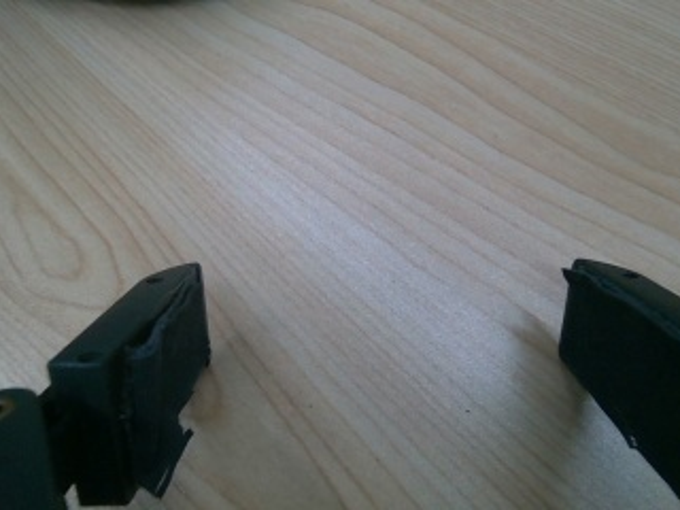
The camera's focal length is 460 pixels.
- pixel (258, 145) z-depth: 15.1 cm
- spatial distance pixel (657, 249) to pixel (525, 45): 9.0 cm
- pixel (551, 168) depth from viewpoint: 14.5 cm
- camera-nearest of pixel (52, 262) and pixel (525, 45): pixel (52, 262)
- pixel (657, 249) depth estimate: 13.1 cm
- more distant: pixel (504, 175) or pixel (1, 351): pixel (504, 175)
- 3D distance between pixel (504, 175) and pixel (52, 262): 13.6 cm
